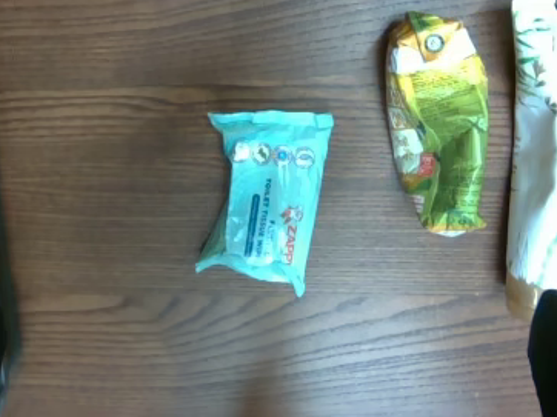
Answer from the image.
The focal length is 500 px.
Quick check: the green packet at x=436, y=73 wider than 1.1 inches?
Yes.
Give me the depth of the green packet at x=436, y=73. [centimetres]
Approximately 29.2 centimetres.
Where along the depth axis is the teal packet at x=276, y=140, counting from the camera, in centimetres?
Approximately 34.1 centimetres.
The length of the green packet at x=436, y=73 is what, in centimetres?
Approximately 12.9 centimetres.
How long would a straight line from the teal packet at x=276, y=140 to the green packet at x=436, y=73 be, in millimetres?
Approximately 111 millimetres.
